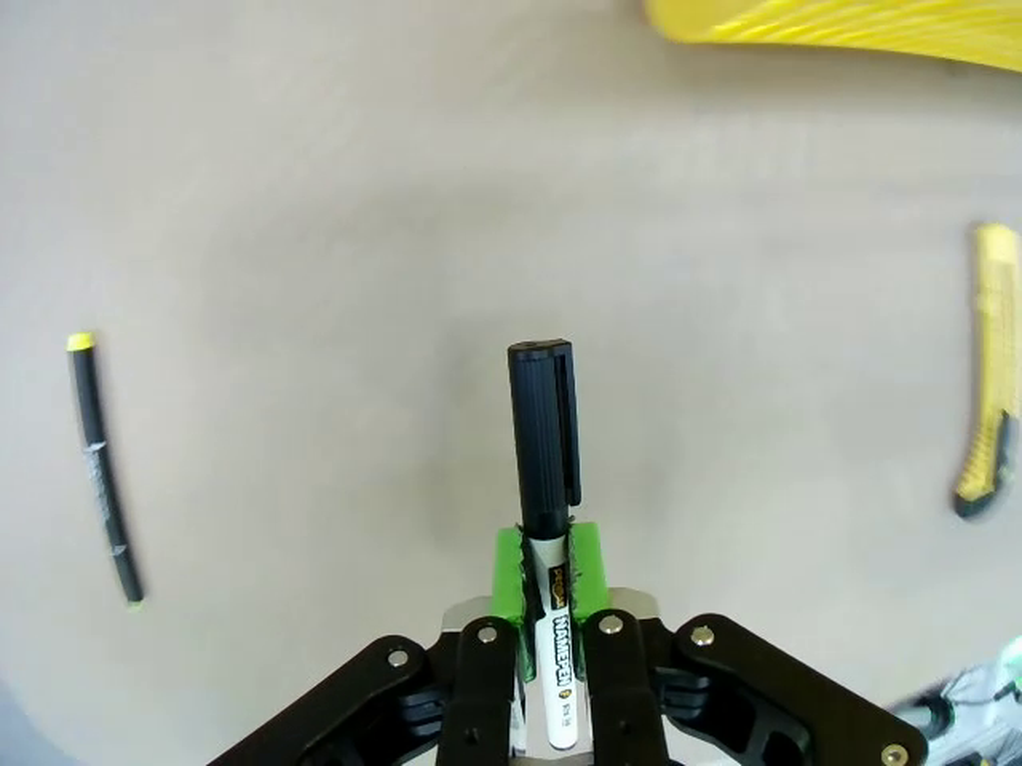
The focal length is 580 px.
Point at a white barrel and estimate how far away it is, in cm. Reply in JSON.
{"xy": [554, 679], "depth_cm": 14.6}
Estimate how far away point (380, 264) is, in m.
0.19
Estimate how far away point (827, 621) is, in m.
0.24
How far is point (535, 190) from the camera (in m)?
0.18
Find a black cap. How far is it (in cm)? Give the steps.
Position in the image: (538, 428)
Endpoints: (539, 342), (552, 538)
Size in pixels = sqrt((552 - 539)**2 + (538 - 342)**2) = 196 px
Physical size ~ 4.7 cm
Depth = focal length * physical size / size in pixels = 580 * 4.7 / 196 = 13.9 cm
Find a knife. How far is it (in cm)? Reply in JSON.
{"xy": [982, 457], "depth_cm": 20.7}
